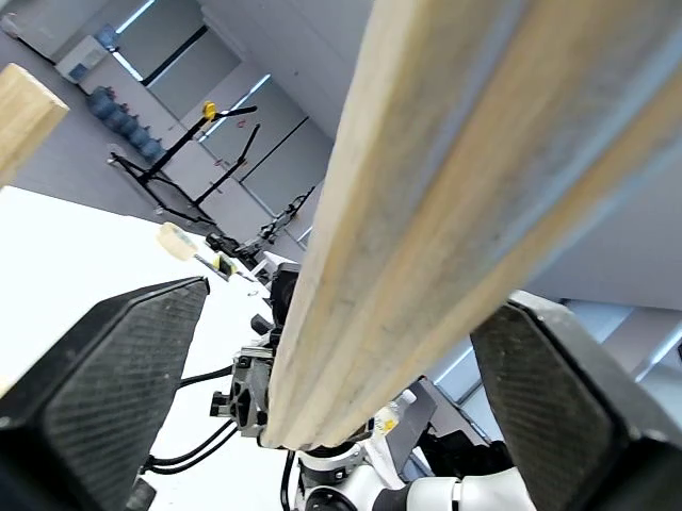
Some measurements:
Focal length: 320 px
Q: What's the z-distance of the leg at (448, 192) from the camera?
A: 43 millimetres.
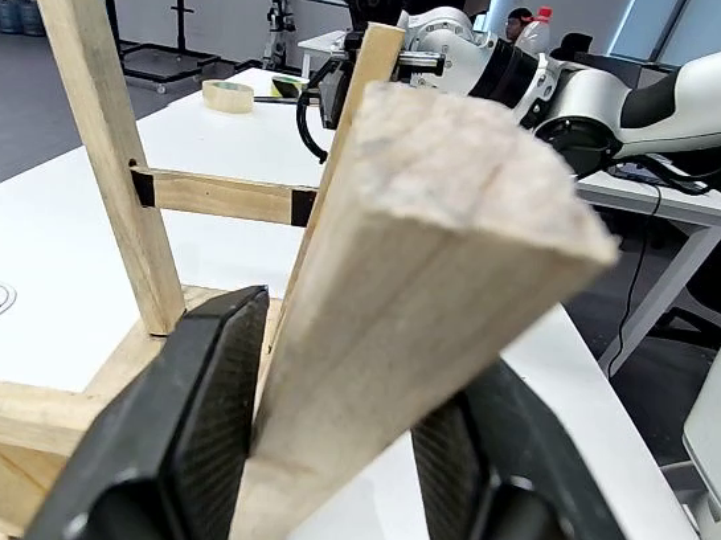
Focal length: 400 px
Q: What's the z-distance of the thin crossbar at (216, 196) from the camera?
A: 250 millimetres.
